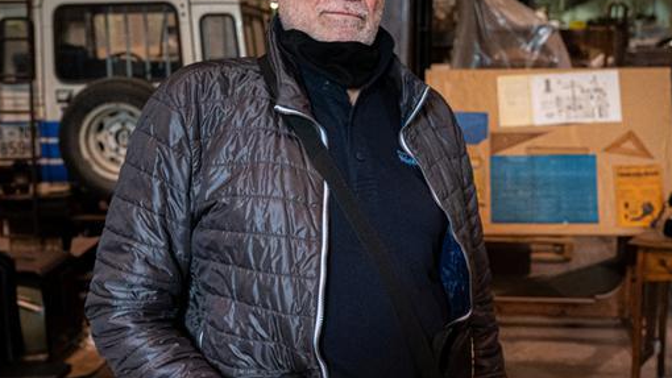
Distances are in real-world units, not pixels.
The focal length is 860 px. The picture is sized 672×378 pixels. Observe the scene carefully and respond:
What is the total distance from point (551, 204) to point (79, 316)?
2.70m

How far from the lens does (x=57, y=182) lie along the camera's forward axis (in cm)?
686

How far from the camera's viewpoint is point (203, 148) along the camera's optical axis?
1440 mm

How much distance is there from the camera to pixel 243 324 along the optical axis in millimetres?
1422

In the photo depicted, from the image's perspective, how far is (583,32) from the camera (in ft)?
32.0

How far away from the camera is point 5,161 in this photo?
21.9 feet

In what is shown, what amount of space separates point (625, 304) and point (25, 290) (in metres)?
3.25

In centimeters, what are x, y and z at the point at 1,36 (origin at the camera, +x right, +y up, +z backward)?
(-263, 121, -685)

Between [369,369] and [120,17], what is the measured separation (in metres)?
5.86

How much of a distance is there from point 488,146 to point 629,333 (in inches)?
53.4

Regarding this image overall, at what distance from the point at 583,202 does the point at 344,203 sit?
3.36 metres

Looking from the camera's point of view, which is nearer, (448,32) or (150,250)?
(150,250)

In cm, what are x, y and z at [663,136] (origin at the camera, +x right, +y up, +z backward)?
(172, 28, -444)

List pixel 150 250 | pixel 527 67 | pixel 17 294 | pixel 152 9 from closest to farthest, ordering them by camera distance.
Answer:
pixel 150 250, pixel 17 294, pixel 527 67, pixel 152 9

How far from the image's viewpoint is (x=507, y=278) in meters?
5.63

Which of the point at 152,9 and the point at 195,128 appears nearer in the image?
the point at 195,128

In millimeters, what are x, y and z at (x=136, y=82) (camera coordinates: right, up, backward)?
(-1402, 751, -6077)

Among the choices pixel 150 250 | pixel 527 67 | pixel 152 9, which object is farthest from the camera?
pixel 152 9

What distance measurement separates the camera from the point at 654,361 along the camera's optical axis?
4.43 m

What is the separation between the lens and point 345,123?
151cm

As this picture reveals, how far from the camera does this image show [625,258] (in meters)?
5.05

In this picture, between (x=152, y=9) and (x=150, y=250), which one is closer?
(x=150, y=250)

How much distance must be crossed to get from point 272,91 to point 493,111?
3266mm
